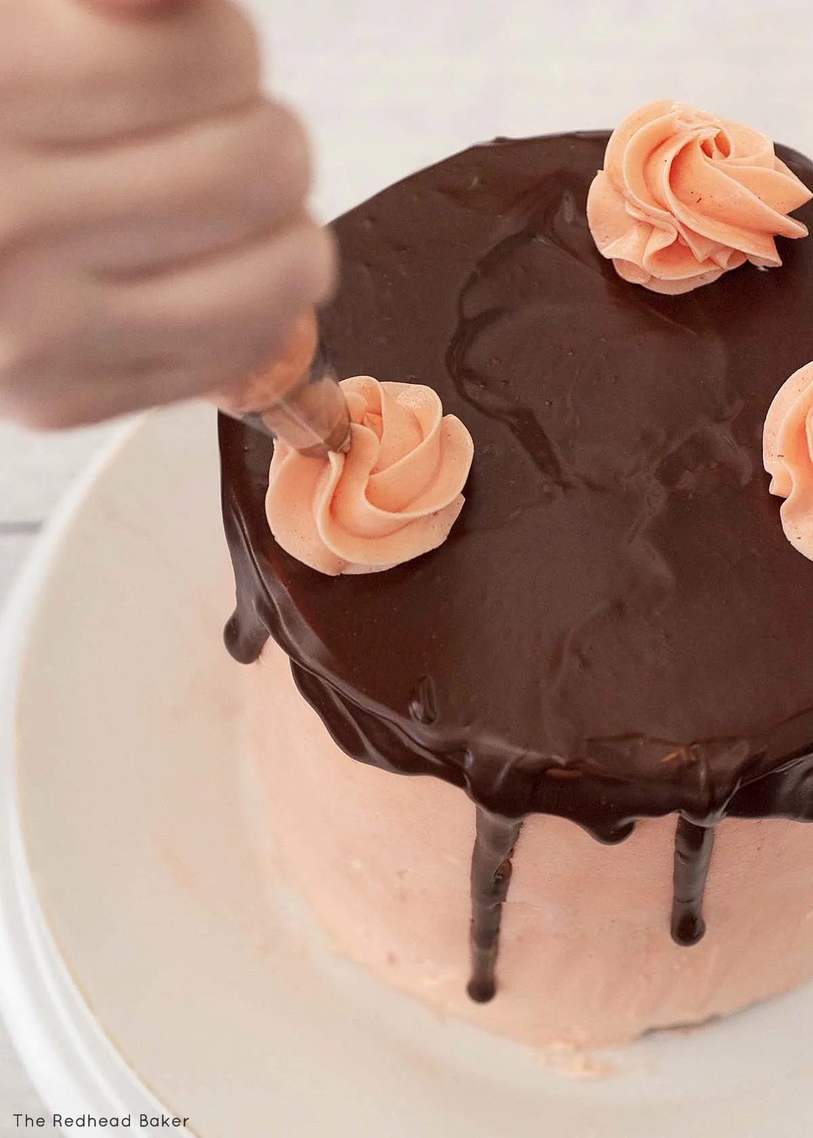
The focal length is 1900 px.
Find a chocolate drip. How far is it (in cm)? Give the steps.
Position in the image: (488, 897)
Endpoints: (480, 1002), (495, 815)
Size in the image = √((495 - 480)² + (1002 - 815)²) = 188 px
Actual size ≈ 4.2 cm
Depth = focal length · actual size / size in the image = 1900 · 4.2 / 188 = 42.4 cm
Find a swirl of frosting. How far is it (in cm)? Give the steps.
Position in the image: (690, 199)
Endpoints: (588, 199), (811, 195)
Size in the image = √((811 - 588)² + (199 - 195)²) = 223 px
Actual size ≈ 5.2 cm
Depth = focal length · actual size / size in the image = 1900 · 5.2 / 223 = 44.3 cm
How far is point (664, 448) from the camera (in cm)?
42.3
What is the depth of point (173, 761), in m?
0.52
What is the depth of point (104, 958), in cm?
47.6
